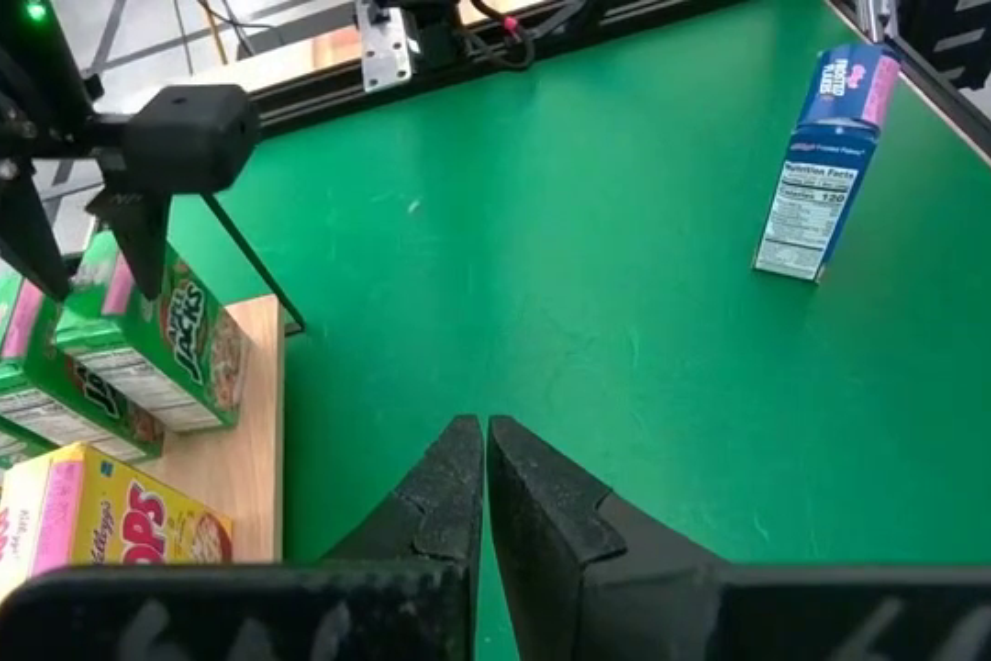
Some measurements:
Given a 30 millimeters finger opening, is the blue cereal box @ x=841, y=118 narrow enough? (yes/no)
No
Should the blue cereal box @ x=841, y=118 be moved right or left so that it lands in the horizontal middle of the photo?
Left
